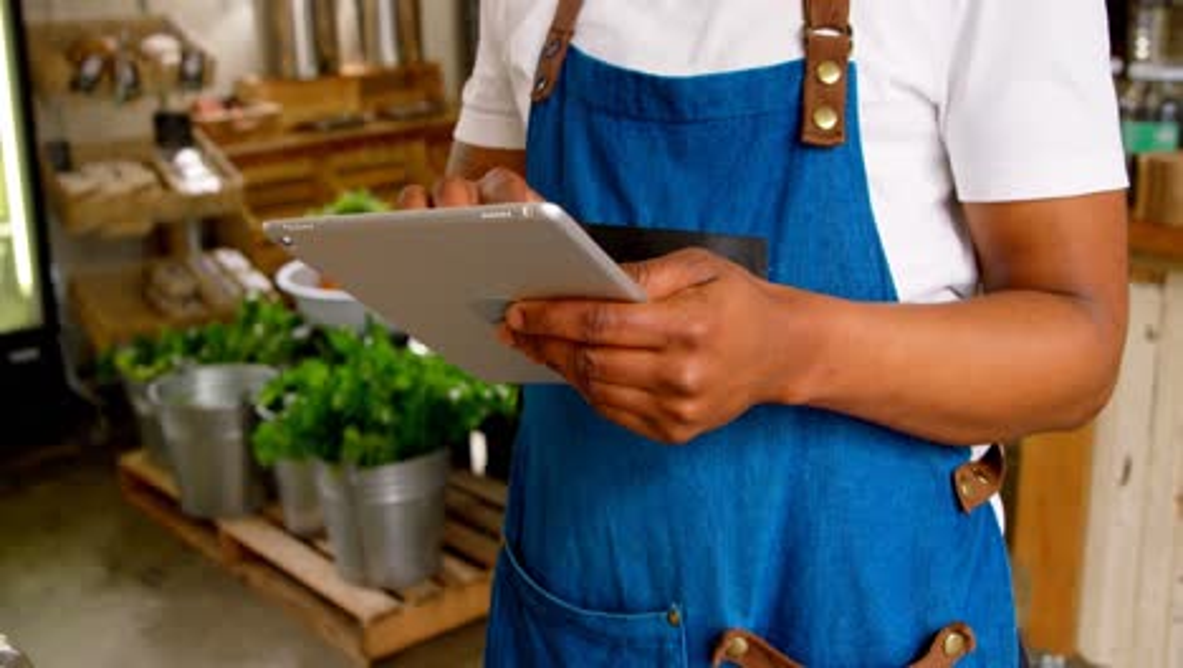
<question>Please estimate how far the point at x=683, y=24 lies from the digital tablet seen at x=456, y=274.</question>
<answer>Roughly 0.21 m</answer>
<question>Depth to the digital tablet, please.</question>
<answer>Roughly 1.15 m</answer>
<question>Along the viewing direction, how far away is the point at x=693, y=11?</question>
<answer>Roughly 1.23 m</answer>
<question>Depth to the point at x=539, y=64, please.</question>
<answer>Roughly 1.28 m</answer>
